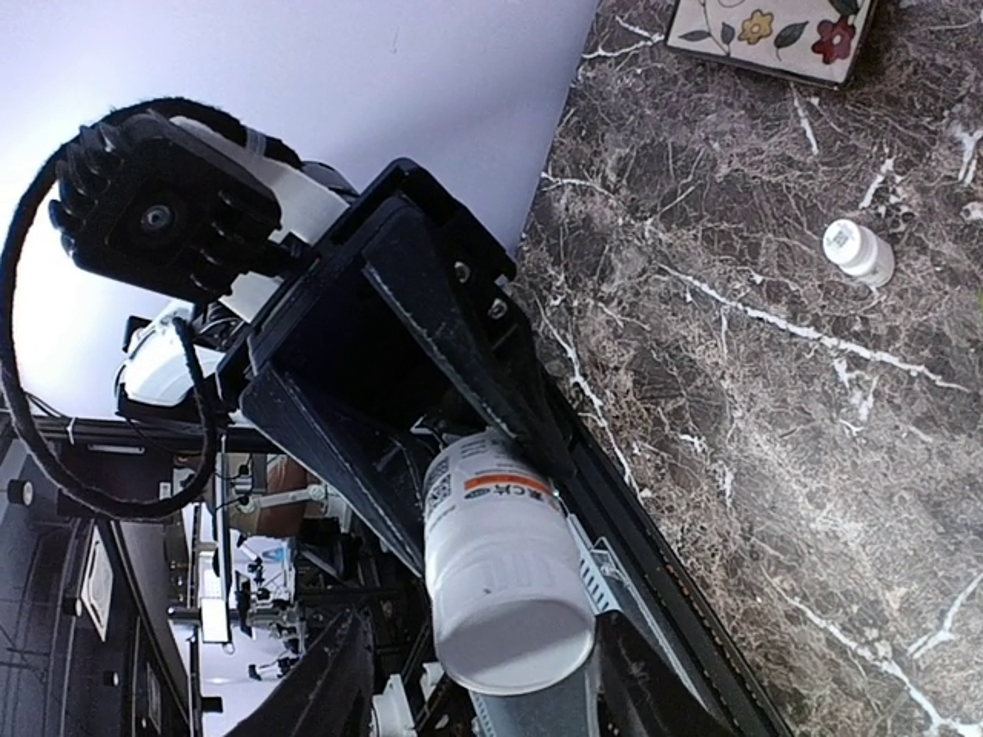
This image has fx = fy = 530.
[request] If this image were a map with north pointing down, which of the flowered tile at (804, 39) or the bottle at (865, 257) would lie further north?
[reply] The bottle
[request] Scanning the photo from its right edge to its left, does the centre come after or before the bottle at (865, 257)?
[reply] After
